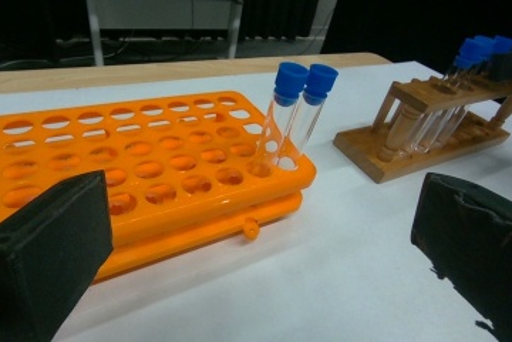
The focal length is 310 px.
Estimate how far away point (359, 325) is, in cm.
18.6
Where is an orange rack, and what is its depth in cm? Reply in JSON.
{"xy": [169, 146], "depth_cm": 21.6}
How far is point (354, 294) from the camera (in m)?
0.20
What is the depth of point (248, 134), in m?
0.24
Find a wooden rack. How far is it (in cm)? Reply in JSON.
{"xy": [370, 146], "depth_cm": 31.3}
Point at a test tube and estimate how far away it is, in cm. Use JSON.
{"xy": [323, 74], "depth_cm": 16.9}
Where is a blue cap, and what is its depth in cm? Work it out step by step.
Position in the image: (290, 77)
Opposite edges: (284, 97), (295, 63)
Span in pixels = √((295 − 284)² + (97 − 63)²) = 36 px
True span ≈ 1.9 cm
Depth = focal length × true span / span in pixels = 310 × 1.9 / 36 = 16.4 cm
